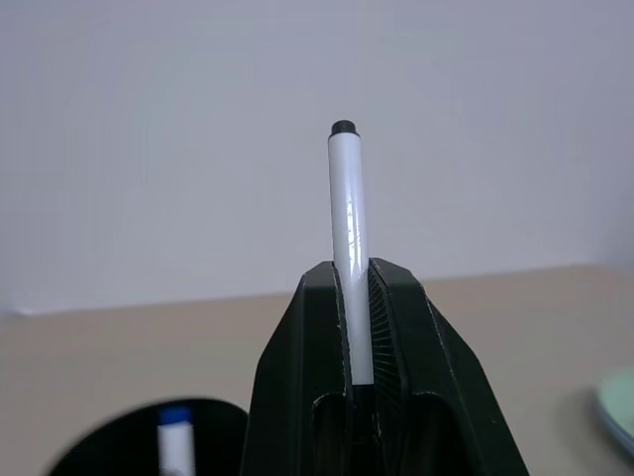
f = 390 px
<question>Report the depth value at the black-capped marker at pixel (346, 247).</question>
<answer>0.093 meters</answer>
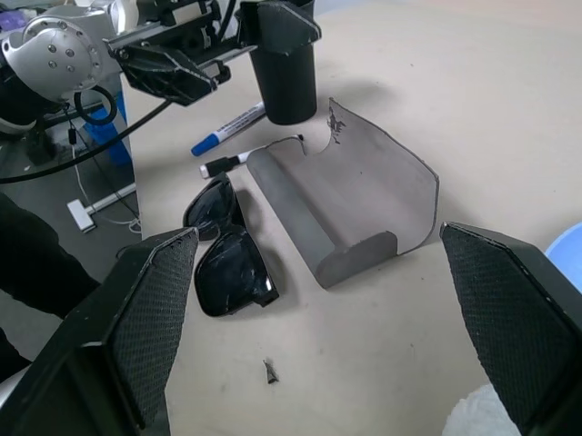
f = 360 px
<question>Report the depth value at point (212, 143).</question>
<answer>0.400 meters</answer>
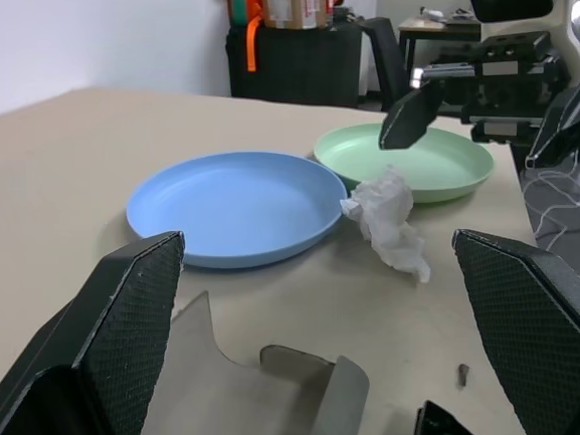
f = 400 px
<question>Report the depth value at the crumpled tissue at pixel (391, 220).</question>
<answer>0.298 meters</answer>
